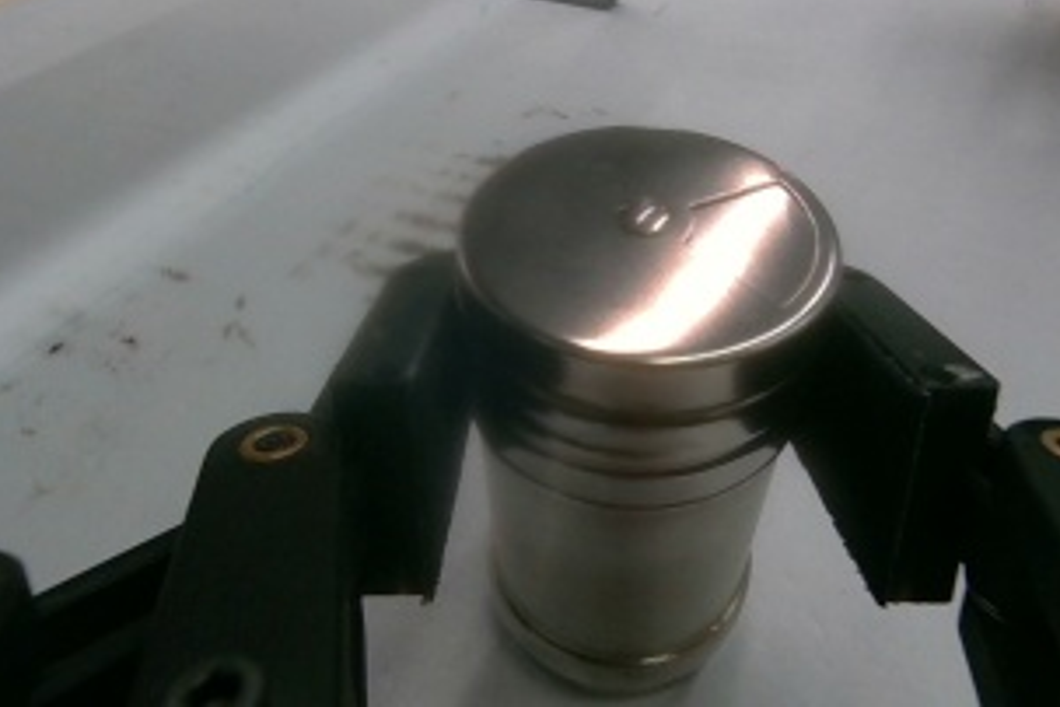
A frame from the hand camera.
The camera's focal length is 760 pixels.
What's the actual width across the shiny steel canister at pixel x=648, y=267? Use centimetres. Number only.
3.0
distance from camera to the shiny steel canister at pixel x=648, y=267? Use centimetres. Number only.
6.5
